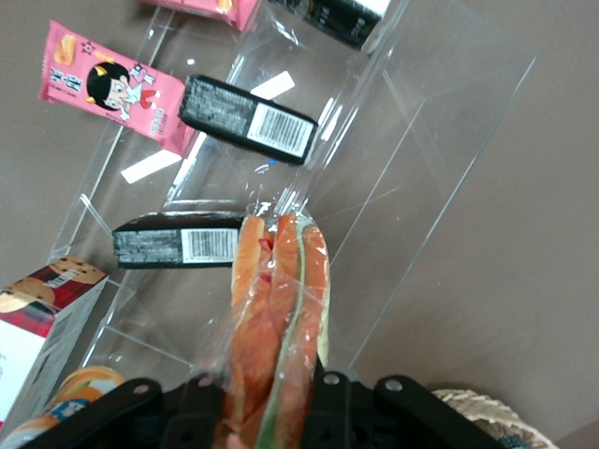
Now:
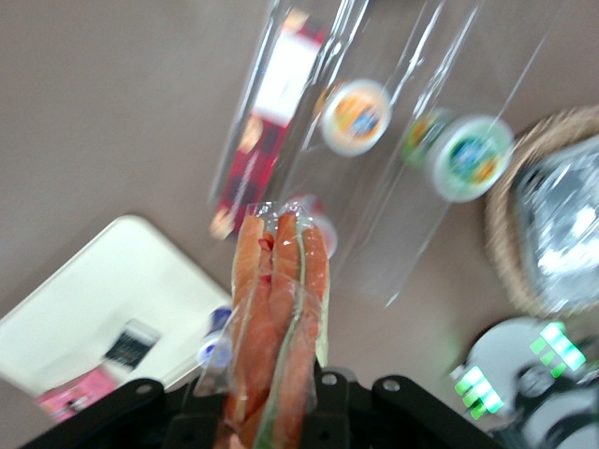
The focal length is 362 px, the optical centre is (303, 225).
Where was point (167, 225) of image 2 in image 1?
out of view
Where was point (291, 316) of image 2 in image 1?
moved
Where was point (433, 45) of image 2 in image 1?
hidden
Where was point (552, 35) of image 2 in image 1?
[426, 296]
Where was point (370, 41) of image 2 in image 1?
[195, 280]
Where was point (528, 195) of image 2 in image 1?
out of view
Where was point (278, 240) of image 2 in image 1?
moved
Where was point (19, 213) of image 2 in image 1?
out of view
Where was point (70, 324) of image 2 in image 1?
out of view
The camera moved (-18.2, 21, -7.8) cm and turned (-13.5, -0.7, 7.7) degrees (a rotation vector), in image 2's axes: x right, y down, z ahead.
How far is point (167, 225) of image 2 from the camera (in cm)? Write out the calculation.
Same point in image 1: out of view, so can't triangulate
Depth ≈ 51.9 cm
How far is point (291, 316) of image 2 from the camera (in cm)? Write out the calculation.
Same point in image 1: it moved, so can't triangulate
Depth ≈ 13.2 cm
